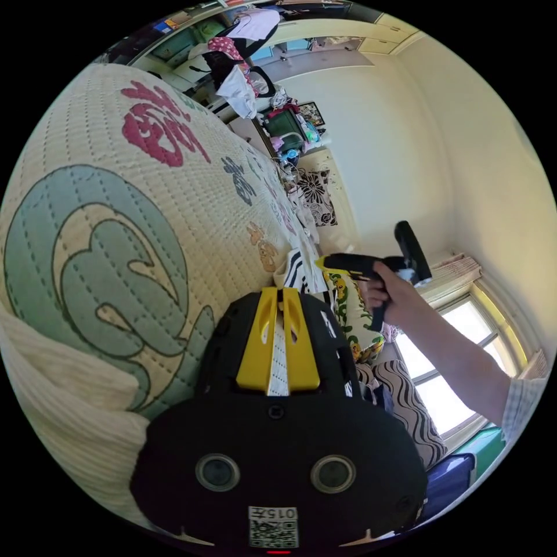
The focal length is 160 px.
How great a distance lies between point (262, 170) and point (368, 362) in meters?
1.715

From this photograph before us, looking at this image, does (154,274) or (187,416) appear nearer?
(187,416)

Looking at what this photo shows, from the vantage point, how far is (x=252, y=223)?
19.3 centimetres

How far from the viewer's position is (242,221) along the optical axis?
168 millimetres

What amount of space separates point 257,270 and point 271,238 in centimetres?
9.8

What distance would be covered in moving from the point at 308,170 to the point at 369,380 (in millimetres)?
2044

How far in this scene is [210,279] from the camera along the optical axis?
0.314 ft

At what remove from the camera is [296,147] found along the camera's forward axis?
1.190 m

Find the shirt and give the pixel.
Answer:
(297, 271)

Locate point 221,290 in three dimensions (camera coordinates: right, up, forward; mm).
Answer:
(-38, -4, 103)

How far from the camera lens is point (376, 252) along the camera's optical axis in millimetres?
2060

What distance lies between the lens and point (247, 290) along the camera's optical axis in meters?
0.131

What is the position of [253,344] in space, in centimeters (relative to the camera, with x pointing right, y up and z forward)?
(-1.3, -3.0, 7.7)

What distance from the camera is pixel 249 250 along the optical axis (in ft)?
0.525

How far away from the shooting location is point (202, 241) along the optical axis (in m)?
0.100

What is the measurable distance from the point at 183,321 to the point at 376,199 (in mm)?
2292

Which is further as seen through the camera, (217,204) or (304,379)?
(217,204)

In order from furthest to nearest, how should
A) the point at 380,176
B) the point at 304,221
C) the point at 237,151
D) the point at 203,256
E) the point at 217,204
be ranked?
the point at 380,176, the point at 304,221, the point at 237,151, the point at 217,204, the point at 203,256
